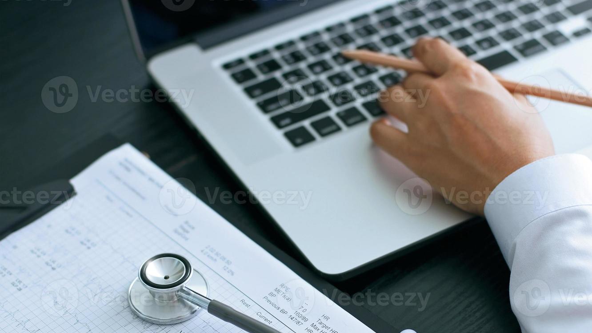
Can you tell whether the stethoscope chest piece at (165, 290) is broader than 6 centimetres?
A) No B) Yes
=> A
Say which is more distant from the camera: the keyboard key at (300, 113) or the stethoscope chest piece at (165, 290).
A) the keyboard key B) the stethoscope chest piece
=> A
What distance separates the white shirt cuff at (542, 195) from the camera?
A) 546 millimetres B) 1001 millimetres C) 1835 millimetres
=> A
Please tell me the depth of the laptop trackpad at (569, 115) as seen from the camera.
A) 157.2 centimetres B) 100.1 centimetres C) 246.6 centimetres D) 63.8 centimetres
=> D
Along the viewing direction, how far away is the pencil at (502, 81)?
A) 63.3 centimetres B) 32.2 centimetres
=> A
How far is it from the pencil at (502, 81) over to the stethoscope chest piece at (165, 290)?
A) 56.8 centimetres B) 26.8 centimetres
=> B
